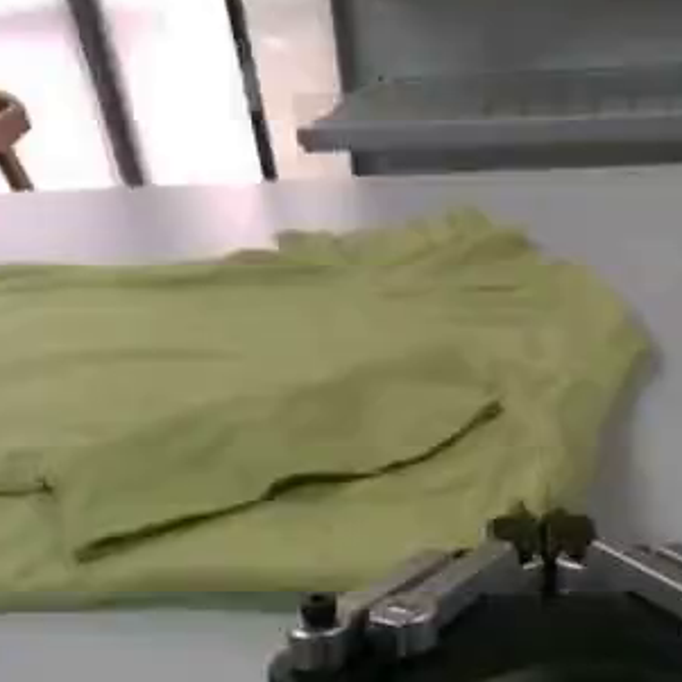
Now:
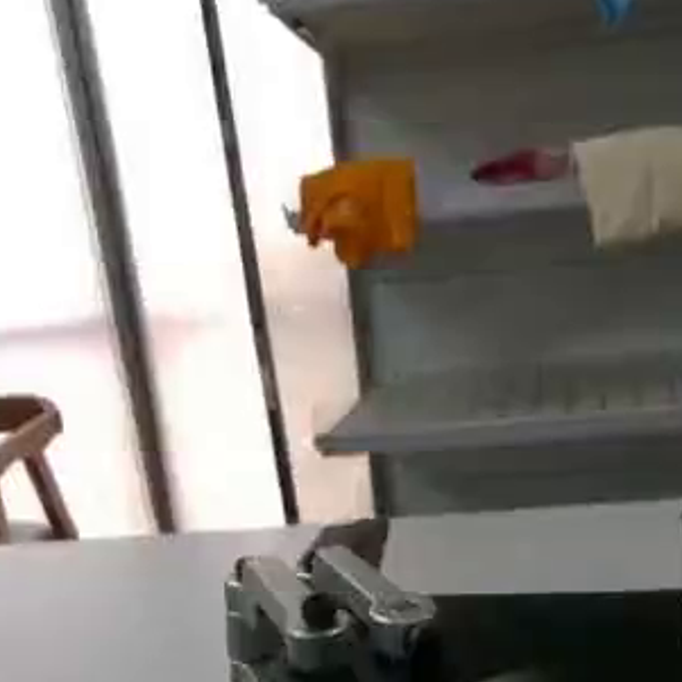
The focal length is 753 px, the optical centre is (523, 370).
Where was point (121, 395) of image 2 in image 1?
[87, 95]
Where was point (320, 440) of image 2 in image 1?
[302, 135]
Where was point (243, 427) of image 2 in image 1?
[220, 135]
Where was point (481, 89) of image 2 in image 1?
out of view
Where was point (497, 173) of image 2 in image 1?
out of view
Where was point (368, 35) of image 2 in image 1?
out of view
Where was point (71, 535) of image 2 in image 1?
hidden
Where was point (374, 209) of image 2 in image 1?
out of view
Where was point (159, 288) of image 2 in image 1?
out of view
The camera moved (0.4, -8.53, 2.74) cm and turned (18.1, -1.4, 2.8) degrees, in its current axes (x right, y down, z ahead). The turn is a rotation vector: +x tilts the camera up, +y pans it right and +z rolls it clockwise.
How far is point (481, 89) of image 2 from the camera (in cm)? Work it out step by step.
Same point in image 1: out of view, so can't triangulate
Depth ≈ 151.6 cm
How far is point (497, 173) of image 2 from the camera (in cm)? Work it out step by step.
Same point in image 1: out of view, so can't triangulate
Depth ≈ 127.1 cm
